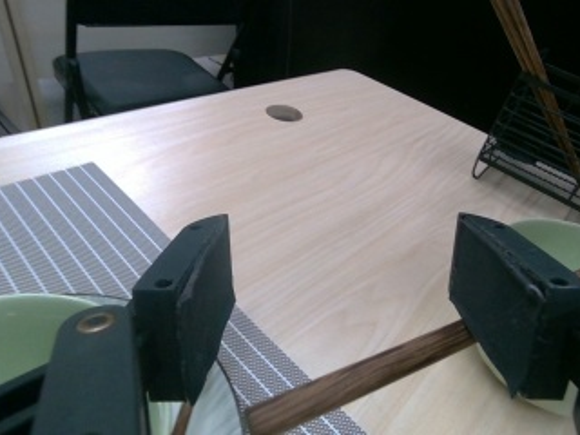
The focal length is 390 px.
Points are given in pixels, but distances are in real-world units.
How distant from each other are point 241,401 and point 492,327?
0.584 feet

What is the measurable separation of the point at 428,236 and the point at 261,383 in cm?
21.7

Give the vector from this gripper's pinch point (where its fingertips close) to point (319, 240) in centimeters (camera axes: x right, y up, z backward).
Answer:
(1.2, -1.2, -22.8)

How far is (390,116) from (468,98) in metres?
0.665

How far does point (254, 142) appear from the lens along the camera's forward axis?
452 mm

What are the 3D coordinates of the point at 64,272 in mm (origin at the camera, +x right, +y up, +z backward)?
(-154, -38, -273)

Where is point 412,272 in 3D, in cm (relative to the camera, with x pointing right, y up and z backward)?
(10.3, -4.7, -32.8)

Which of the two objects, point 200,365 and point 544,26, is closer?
point 200,365

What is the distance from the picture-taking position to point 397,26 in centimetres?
118.8

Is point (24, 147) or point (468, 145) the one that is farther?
point (468, 145)

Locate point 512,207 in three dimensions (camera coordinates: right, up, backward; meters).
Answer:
(0.255, 0.011, -0.439)

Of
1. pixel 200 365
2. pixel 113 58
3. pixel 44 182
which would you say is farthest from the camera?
pixel 113 58

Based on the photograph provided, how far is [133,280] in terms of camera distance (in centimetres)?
27.7

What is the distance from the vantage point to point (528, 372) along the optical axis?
70 millimetres

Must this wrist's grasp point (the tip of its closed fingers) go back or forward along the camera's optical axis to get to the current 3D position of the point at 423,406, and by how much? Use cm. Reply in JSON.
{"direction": "forward", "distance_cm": 12.5}

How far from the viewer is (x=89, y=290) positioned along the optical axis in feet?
0.871

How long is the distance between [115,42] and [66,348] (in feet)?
5.280

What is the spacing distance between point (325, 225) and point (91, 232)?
0.626 ft

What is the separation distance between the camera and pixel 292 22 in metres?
1.528

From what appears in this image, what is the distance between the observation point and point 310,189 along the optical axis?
15.67 inches

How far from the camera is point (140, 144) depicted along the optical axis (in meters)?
0.410

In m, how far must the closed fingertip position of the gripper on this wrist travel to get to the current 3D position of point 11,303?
0.146

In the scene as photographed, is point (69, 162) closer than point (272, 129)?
Yes

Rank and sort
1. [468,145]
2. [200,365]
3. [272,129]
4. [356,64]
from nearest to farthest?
1. [200,365]
2. [272,129]
3. [468,145]
4. [356,64]

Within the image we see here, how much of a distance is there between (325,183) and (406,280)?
0.138 metres

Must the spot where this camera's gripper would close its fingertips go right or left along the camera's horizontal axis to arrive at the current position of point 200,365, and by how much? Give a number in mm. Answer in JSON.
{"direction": "left", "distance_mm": 32}

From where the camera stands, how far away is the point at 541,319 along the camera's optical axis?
0.218ft
